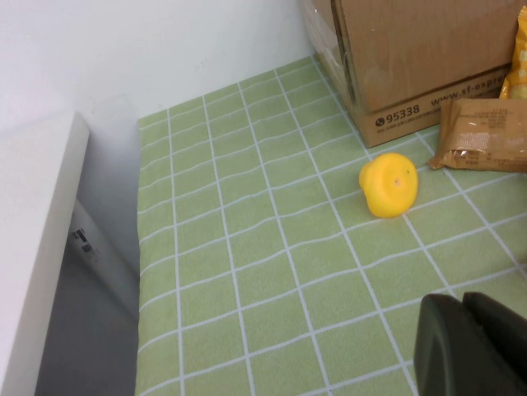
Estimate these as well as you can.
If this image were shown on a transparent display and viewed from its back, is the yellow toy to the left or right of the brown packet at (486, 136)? Right.
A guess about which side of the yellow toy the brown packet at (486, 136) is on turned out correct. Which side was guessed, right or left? Right.
